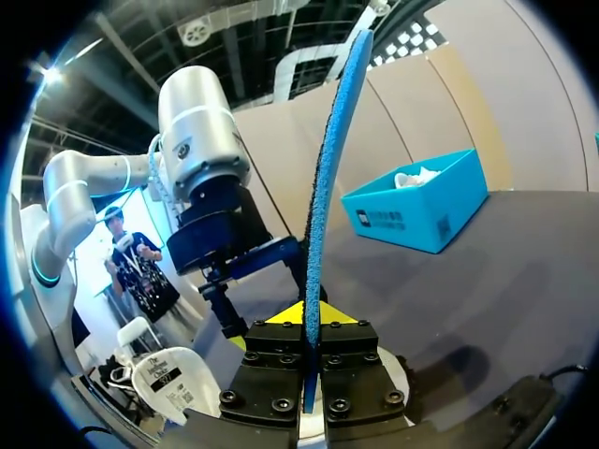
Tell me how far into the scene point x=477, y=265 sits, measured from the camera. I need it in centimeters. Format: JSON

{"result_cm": 23.7}

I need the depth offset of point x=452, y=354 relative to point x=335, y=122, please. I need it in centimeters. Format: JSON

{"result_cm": 7.7}

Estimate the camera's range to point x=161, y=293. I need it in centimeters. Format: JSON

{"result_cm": 114.8}

